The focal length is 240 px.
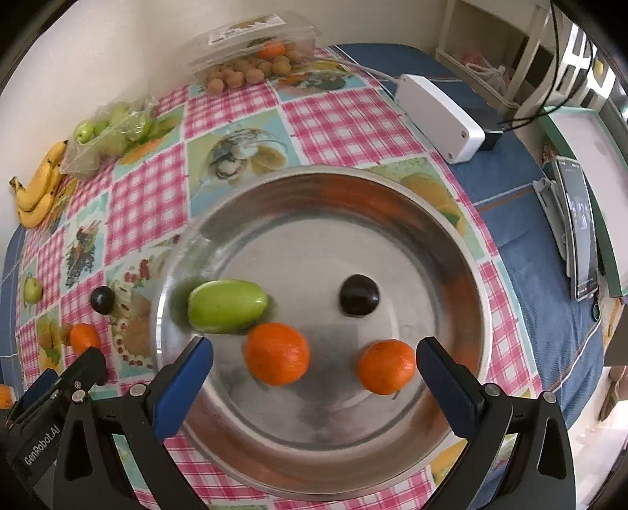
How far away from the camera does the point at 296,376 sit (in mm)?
131

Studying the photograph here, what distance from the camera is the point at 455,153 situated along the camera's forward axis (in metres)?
0.19

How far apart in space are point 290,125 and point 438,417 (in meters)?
0.29

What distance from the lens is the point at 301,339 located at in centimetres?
13.7

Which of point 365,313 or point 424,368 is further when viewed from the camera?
point 365,313

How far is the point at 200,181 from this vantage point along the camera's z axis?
0.21 meters

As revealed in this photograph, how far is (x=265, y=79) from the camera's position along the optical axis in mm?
259

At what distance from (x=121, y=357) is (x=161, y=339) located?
88 mm

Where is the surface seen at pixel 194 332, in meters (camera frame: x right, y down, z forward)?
(-0.090, 0.048, 0.162)

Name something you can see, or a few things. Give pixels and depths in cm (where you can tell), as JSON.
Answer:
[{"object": "phone", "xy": [580, 235]}, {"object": "round metal tray", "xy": [392, 204], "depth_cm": 16.4}, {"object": "green fruit", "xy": [225, 306], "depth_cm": 14.2}, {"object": "dark plum", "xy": [358, 295], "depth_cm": 14.8}]

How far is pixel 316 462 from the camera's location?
12.8 cm

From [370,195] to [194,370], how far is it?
15.6cm

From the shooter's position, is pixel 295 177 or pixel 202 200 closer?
pixel 295 177

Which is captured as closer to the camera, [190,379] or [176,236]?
[190,379]

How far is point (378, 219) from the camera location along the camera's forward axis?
0.17 meters

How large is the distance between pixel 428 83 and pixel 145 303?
1.199 feet

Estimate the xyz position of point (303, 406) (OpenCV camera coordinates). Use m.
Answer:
(-0.007, 0.096, 0.149)

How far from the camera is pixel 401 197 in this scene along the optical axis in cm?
15.6
